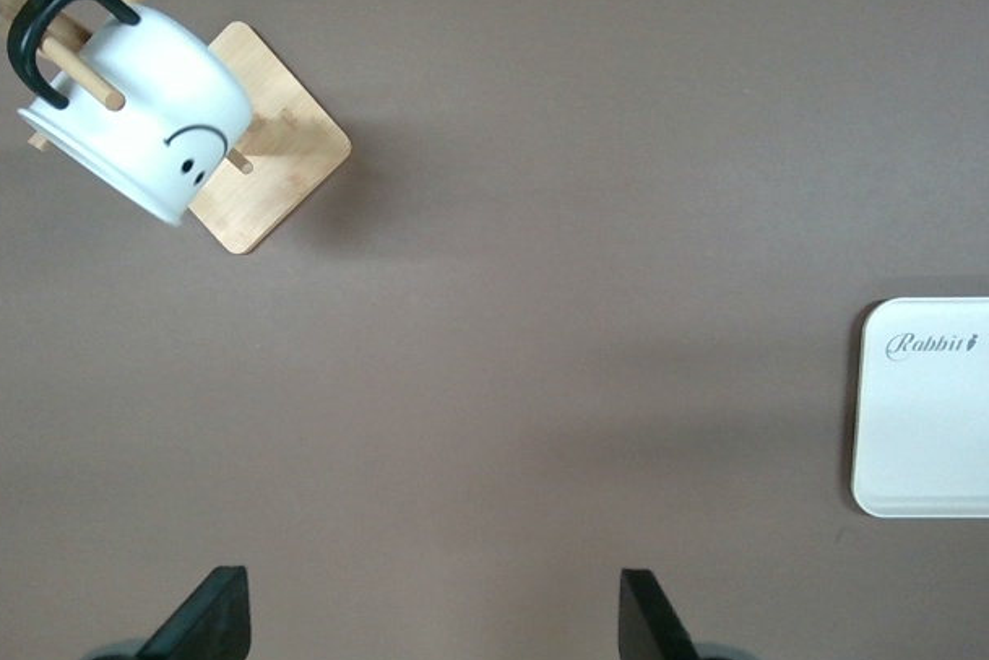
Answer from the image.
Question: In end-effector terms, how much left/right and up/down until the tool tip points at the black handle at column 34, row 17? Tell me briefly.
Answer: 0.194 m to the left and 0.211 m up.

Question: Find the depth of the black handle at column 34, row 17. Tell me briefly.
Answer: Depth: 0.290 m.

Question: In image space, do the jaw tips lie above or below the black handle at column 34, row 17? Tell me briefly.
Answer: The jaw tips appear below the black handle at column 34, row 17 in the 2D image.

